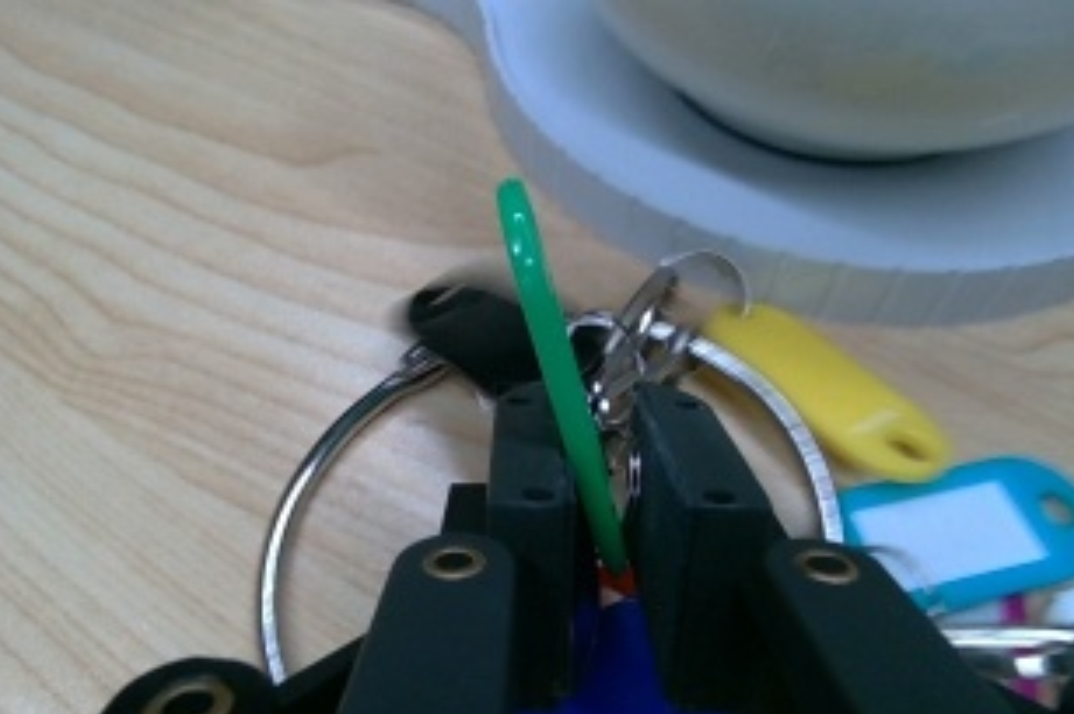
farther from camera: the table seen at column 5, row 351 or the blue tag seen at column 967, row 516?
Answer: Of the table seen at column 5, row 351 and the blue tag seen at column 967, row 516, the camera is farther from the table.
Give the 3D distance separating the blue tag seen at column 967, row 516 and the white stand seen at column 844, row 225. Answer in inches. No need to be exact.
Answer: distance from the blue tag seen at column 967, row 516 to the white stand seen at column 844, row 225 is roughly 2 in
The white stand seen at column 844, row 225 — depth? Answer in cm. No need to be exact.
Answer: The range from the camera to the white stand seen at column 844, row 225 is 14 cm.
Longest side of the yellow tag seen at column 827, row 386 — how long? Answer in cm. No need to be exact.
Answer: At full length, the yellow tag seen at column 827, row 386 measures close to 5 cm.
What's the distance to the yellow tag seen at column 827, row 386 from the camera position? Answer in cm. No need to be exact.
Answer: In this image, the depth of the yellow tag seen at column 827, row 386 is roughly 13 cm.
